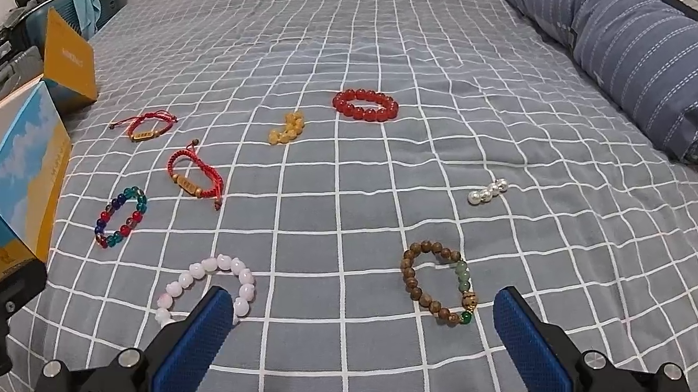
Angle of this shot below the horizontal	46°
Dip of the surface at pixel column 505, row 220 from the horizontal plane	0°
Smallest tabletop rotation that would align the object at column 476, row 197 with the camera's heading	64°
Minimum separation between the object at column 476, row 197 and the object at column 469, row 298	5.7 cm
